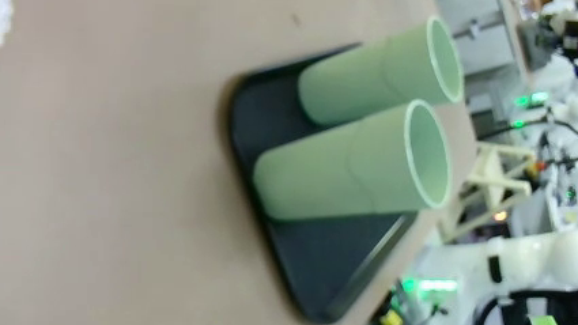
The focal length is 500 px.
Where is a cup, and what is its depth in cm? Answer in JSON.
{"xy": [385, 162], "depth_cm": 36.6}
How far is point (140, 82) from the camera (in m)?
0.353
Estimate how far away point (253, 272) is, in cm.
42.3
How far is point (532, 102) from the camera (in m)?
2.711
